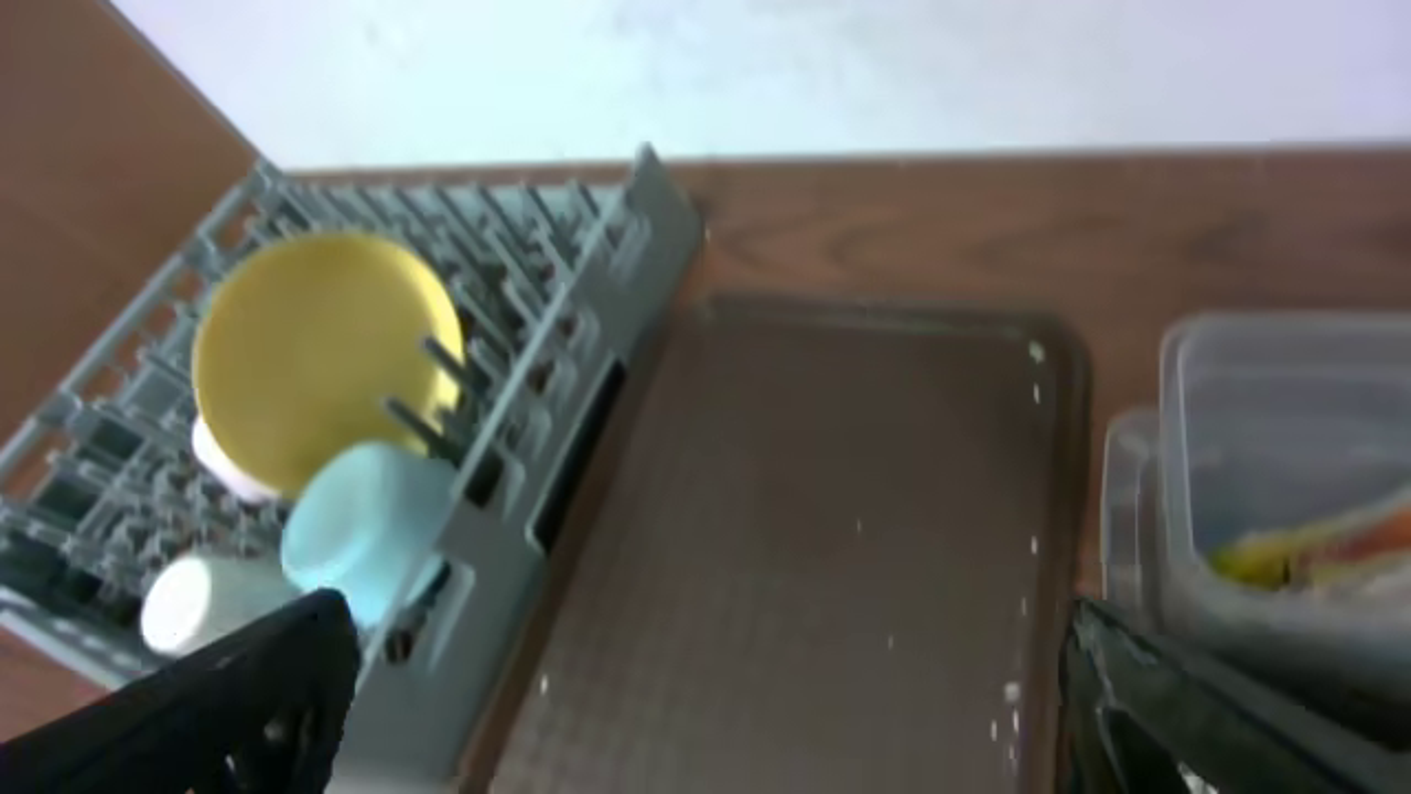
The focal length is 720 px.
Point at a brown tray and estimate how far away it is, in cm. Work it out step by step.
Pixel: (796, 631)
Opposite edges: (558, 543), (1071, 561)
Size in the image = sqrt((1071 - 558)^2 + (561 - 543)^2) = 513 px
Physical size: about 31.0 cm
Depth = focal length * physical size / size in the image = 720 * 31.0 / 513 = 43.5 cm
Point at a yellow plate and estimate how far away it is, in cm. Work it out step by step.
Pixel: (325, 309)
Opposite edges: (199, 401), (453, 307)
Size in the image = sqrt((453 - 199)^2 + (401 - 307)^2) = 271 px
Physical size: about 17.2 cm
Depth = focal length * physical size / size in the image = 720 * 17.2 / 271 = 45.7 cm
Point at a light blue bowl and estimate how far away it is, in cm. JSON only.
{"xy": [369, 510], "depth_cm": 42.2}
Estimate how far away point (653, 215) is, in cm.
55.2
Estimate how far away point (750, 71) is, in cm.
56.2
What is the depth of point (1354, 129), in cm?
44.0
